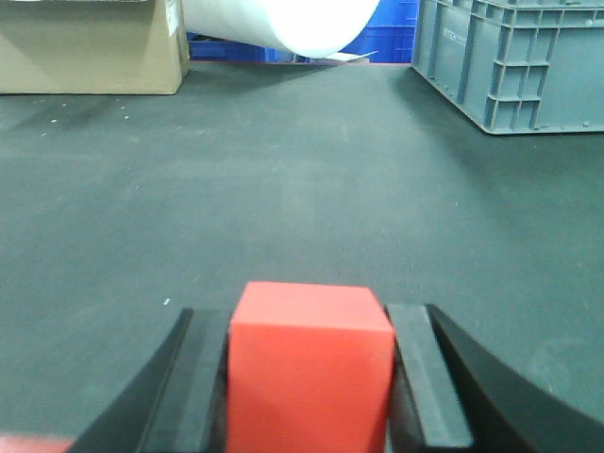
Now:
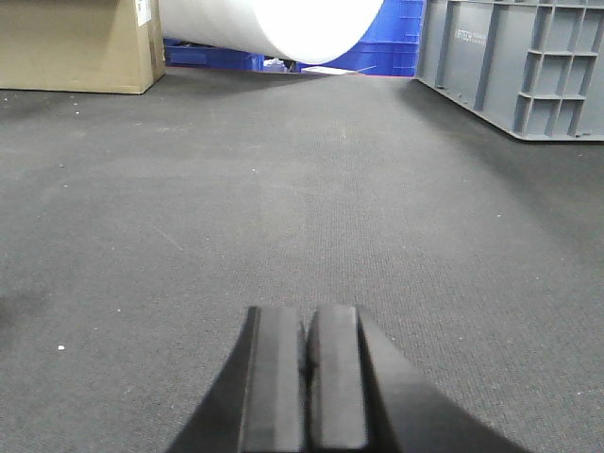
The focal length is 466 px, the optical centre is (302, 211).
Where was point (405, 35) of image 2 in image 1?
[405, 19]
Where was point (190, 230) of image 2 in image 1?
[233, 221]
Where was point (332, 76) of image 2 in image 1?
[338, 66]
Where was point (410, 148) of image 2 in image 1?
[398, 143]
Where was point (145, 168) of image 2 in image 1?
[192, 169]
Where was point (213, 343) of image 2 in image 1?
hidden
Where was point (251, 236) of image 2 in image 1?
[276, 224]
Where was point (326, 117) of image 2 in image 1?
[331, 113]
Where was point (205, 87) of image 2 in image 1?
[227, 83]
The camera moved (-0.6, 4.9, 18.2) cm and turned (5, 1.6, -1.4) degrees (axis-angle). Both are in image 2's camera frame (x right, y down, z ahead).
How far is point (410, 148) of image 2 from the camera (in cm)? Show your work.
In image 1: (398, 143)
Lens distortion: small
Corrected for the turn = (398, 143) rotated by (-5, -1.6, 1.4) degrees = (385, 187)
Parallax in y = 187 - 148 = 39 px
Pixels from centre = 187 - 211 = -24 px
Depth = (focal length × move down - pixels from centre × move ahead) / parallax = (466 × 4.9 - (-24) × 18.2) / 39 = (2283.4 - (-436.8)) / 39 = 2720.2 / 39 = 69.7 cm
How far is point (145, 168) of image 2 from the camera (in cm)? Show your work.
In image 1: (192, 169)
Lens distortion: small
Corrected for the turn = (192, 169) rotated by (-5, -1.6, 1.4) degrees = (179, 207)
Parallax in y = 207 - 168 = 39 px
Pixels from centre = 207 - 211 = -4 px
Depth = (focal length × move down - pixels from centre × move ahead) / parallax = (466 × 4.9 - (-4) × 18.2) / 39 = (2283.4 - (-72.8)) / 39 = 2356.2 / 39 = 60.4 cm
